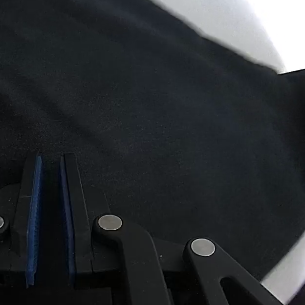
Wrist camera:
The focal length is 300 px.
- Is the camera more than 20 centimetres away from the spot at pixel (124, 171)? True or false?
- false
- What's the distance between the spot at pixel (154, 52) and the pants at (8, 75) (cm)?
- ~10.2 centimetres
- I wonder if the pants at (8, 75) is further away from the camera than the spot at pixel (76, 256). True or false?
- true
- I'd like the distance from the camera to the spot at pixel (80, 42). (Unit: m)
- ~0.160 metres
